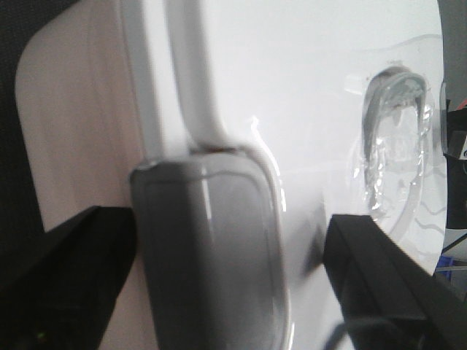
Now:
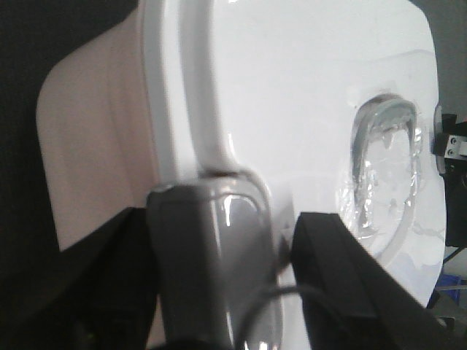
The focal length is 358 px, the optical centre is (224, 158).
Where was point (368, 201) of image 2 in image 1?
[378, 182]
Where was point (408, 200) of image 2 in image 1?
[415, 180]
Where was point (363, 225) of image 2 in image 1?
[373, 207]
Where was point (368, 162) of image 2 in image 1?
[379, 140]
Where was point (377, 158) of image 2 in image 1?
[387, 135]
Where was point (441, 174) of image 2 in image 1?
[444, 154]
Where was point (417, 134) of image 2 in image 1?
[425, 111]
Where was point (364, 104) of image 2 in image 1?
[376, 77]
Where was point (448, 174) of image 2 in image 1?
[452, 154]
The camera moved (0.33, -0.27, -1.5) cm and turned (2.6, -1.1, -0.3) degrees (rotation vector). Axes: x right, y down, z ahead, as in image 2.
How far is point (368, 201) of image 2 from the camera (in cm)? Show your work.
Same point in image 1: (378, 182)
Lens distortion: small
Without the rotation = (378, 182) rotated by (-2.6, 1.1, 0.3) degrees = (387, 199)
Parallax in x = 387 - 368 = 19 px
Pixels from centre = 387 - 224 = 163 px
Depth = (focal length · move right - pixels from centre · move ahead) / parallax = (358 · 0.33 - 163 · (-1.5)) / 19 = (118.14 - (-244.5)) / 19 = 362.64 / 19 = 19.1 cm
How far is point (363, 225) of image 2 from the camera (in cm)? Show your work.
Same point in image 1: (373, 207)
Lens distortion: small
Without the rotation = (373, 207) rotated by (-2.6, 1.1, 0.3) degrees = (382, 225)
Parallax in x = 382 - 363 = 19 px
Pixels from centre = 382 - 224 = 158 px
Depth = (focal length · move right - pixels from centre · move ahead) / parallax = (358 · 0.33 - 158 · (-1.5)) / 19 = (118.14 - (-237)) / 19 = 355.14 / 19 = 18.7 cm
